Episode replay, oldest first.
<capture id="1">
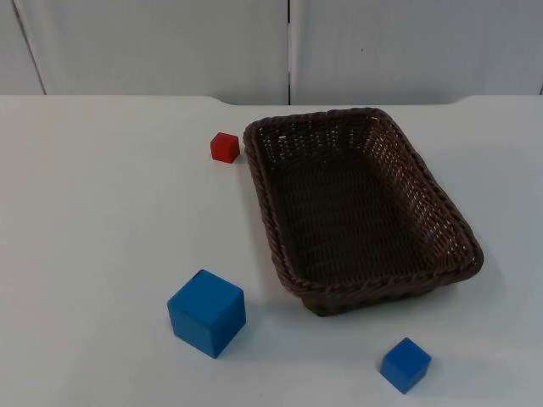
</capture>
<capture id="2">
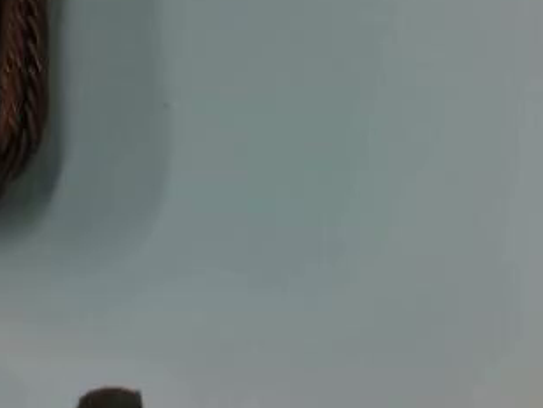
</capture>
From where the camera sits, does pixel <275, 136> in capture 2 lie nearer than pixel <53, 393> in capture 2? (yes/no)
no
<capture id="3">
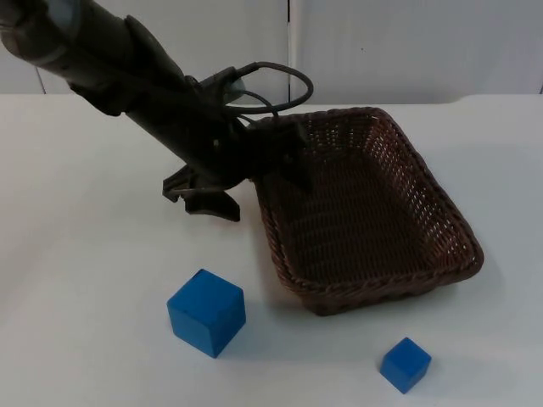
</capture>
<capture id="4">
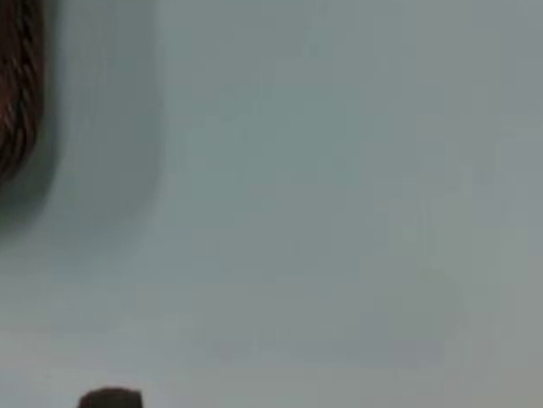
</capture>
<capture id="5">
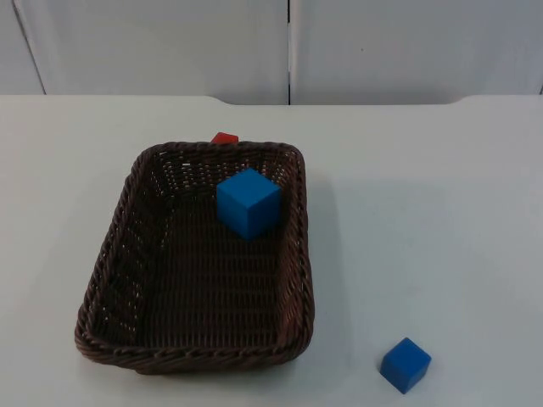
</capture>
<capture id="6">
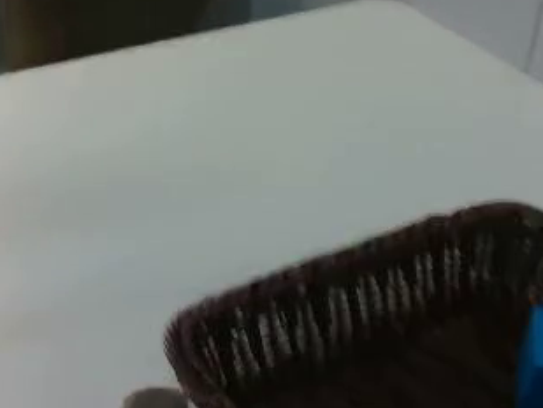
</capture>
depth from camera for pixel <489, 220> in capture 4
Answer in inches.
Estimated at 19.3 in.
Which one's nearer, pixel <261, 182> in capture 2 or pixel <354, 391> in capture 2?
Should be pixel <354, 391> in capture 2.
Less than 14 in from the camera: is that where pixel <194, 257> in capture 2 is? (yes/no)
no
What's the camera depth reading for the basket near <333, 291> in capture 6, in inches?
About 26.5 in from the camera.
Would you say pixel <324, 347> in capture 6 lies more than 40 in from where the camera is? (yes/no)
no
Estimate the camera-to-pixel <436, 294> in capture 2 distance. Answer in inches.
About 18.3 in from the camera.
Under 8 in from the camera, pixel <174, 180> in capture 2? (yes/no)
no
